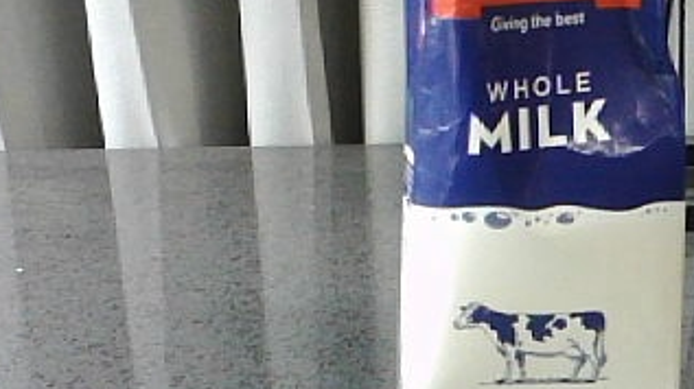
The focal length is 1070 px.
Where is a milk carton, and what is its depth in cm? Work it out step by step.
Pixel: (544, 127)
Endpoints: (409, 188), (682, 190)
Span in pixels = √((682 − 409)² + (190 − 188)²) = 273 px
Real span ≈ 6.6 cm
Distance from the camera = focal length × real span ÷ span in pixels = 1070 × 6.6 ÷ 273 = 25.9 cm
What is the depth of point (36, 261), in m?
0.564
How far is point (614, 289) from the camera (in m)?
0.267
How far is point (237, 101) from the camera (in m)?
0.794
